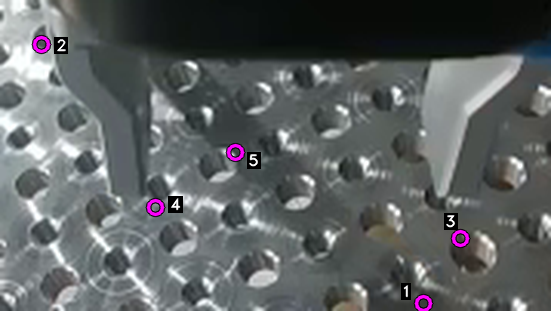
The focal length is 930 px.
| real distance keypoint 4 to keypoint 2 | 2.3 in |
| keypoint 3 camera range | 7.5 in |
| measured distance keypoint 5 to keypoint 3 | 2.0 in |
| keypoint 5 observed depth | 8.2 in |
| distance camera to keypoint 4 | 8.0 in |
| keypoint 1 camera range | 7.3 in |
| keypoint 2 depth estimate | 9.1 in |
